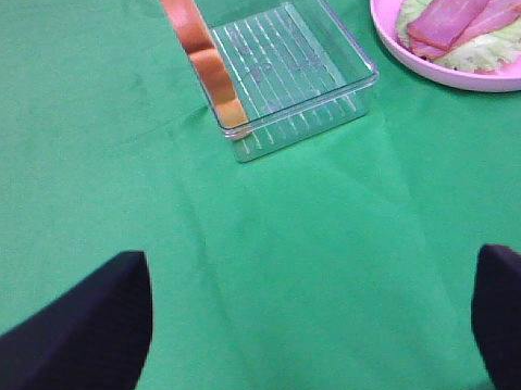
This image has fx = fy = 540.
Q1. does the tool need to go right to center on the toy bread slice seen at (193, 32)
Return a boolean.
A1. false

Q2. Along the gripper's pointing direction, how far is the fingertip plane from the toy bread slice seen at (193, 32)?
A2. Depth-wise, along the approach, the toy bread slice seen at (193, 32) lies in front of the fingers by 26.8 cm.

